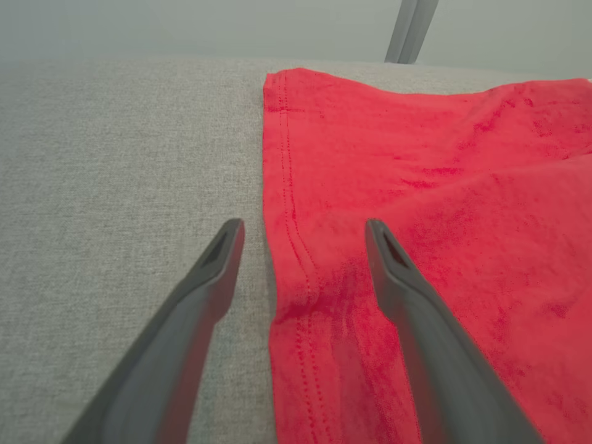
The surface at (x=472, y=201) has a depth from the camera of 0.157m.
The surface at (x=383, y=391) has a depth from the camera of 0.115m.
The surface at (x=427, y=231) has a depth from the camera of 0.152m.
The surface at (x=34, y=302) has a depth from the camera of 0.128m.
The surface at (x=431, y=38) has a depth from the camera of 0.589m.
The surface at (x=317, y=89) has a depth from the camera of 0.225m.
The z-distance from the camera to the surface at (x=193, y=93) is 0.235m.
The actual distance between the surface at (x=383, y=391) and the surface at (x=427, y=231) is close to 0.078m.
